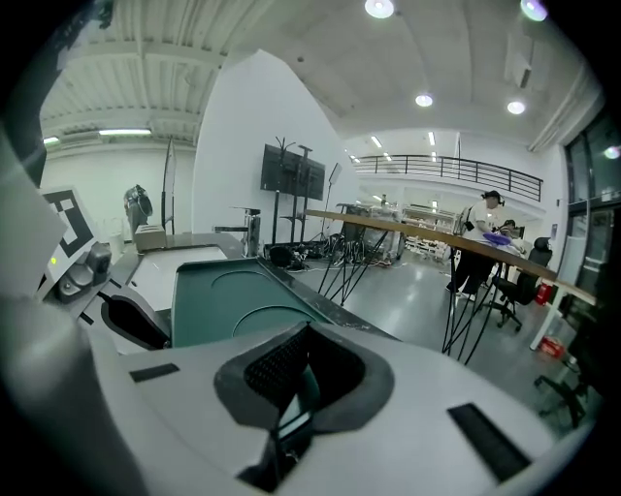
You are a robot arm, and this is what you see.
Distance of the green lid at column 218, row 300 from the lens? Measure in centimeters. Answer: About 15.2 centimeters from the camera.
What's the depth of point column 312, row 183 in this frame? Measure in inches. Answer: That's 92.8 inches.
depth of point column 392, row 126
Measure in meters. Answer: I'd estimate 4.210 meters.
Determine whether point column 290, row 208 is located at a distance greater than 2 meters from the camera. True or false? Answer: True
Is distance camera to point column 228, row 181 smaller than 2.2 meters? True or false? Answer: True
